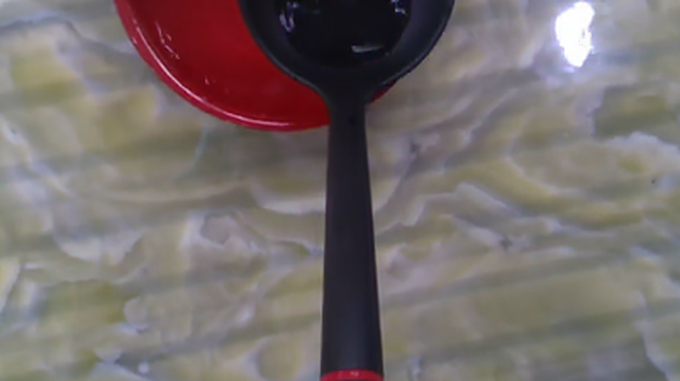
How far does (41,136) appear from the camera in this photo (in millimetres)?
439

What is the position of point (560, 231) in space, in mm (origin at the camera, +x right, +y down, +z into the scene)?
(135, 25, 466)

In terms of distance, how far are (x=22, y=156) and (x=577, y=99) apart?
32.2 centimetres

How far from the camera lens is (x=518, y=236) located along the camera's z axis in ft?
1.52

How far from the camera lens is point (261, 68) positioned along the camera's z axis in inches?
16.97

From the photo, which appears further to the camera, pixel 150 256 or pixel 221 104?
pixel 150 256

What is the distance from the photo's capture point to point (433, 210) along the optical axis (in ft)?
1.51

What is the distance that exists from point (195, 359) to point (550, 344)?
8.64 inches

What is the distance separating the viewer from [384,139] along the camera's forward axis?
452 mm

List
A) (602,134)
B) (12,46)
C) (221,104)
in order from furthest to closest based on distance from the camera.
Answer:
(602,134), (12,46), (221,104)

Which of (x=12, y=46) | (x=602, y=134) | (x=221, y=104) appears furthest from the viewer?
(x=602, y=134)

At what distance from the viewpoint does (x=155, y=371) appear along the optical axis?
46.1 centimetres

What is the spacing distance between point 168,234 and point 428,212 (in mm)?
154

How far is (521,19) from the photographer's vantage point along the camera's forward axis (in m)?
0.45

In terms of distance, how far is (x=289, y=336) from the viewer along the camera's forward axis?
0.46 meters

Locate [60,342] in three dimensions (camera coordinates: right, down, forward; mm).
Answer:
(-164, 90, 455)

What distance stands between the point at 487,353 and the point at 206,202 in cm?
19.6

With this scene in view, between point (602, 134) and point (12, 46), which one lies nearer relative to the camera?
point (12, 46)

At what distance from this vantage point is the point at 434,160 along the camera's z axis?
455mm

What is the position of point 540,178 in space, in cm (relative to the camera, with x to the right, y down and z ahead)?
(12.1, -0.7, 46.1)

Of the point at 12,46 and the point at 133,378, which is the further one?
the point at 133,378

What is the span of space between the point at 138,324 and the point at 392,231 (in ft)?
0.53

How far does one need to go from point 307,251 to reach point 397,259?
0.06 metres
